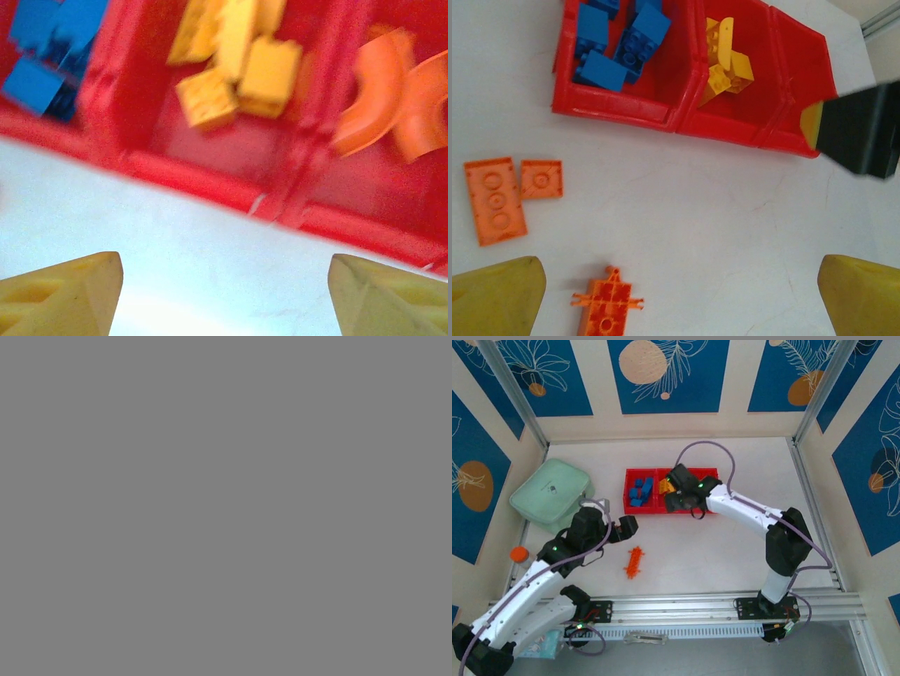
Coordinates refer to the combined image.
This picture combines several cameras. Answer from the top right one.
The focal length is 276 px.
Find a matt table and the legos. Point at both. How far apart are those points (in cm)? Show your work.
Matt table: pixel (732, 231), depth ≈ 32.9 cm
Legos: pixel (495, 199), depth ≈ 21.0 cm
Offset across the image ≈ 21.2 cm
Depth offset = 32.9 - 21.0 = 11.9 cm
Distance = sqrt(offset across the image^2 + depth offset^2) = sqrt(21.2^2 + 11.9^2) = 24.3 cm
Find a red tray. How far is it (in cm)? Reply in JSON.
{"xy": [620, 117], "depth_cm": 25.5}
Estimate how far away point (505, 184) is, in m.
0.21
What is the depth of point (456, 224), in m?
0.20
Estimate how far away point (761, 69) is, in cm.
34.1
